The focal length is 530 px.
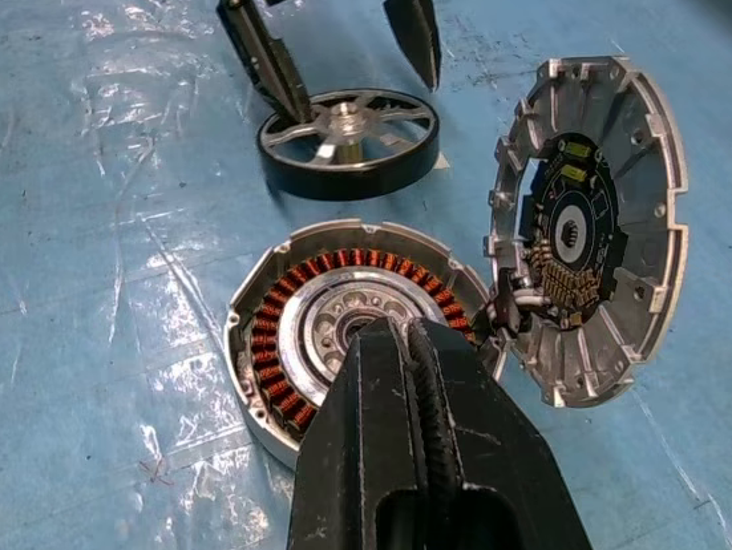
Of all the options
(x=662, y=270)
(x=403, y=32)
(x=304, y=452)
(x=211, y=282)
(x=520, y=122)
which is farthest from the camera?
(x=403, y=32)

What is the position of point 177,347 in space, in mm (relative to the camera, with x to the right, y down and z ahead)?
(-71, 28, 195)

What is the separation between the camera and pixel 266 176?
0.249 metres

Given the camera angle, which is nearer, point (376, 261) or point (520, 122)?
point (520, 122)

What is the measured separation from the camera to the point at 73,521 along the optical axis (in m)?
0.157

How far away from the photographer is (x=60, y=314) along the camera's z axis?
0.641 feet

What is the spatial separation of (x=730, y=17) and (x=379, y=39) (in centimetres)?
26.7

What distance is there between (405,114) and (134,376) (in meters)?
0.160

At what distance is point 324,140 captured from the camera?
0.760ft

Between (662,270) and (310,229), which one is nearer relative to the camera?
(662,270)

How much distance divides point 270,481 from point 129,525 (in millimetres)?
45

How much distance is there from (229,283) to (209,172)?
65mm

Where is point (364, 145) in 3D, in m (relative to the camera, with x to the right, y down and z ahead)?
(-0.001, -0.059, 0.241)

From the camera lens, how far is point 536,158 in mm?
164

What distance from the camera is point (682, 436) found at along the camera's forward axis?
0.656ft

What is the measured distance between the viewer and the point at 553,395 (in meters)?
0.143

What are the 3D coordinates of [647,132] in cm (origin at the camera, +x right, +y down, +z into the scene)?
(5.9, -3.0, 11.3)

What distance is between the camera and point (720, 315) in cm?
23.5

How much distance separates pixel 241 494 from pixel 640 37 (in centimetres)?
38.2

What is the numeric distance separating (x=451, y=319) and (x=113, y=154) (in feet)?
0.581

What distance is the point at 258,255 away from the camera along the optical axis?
224 millimetres

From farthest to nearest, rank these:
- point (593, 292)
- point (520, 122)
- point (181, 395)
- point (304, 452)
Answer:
point (181, 395), point (520, 122), point (593, 292), point (304, 452)

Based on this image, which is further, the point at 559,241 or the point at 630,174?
the point at 559,241
